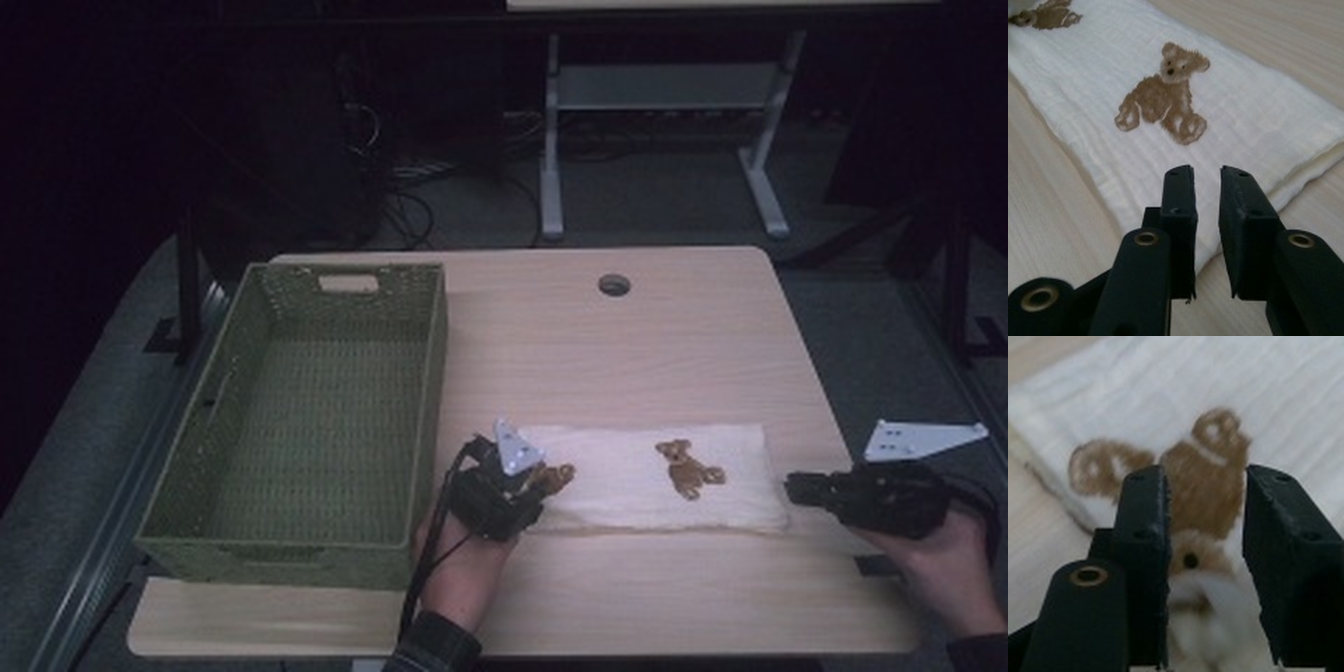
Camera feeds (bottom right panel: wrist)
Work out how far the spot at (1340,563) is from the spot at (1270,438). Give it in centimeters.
That's roughly 10.4 cm.
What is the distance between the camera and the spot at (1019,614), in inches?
I'd say 5.8 in.
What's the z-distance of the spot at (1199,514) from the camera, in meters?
That's 0.157 m.
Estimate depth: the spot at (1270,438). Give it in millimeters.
Estimated at 174 mm.
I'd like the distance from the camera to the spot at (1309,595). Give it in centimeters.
I'd estimate 7.8 cm.
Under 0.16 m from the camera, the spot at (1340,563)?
yes
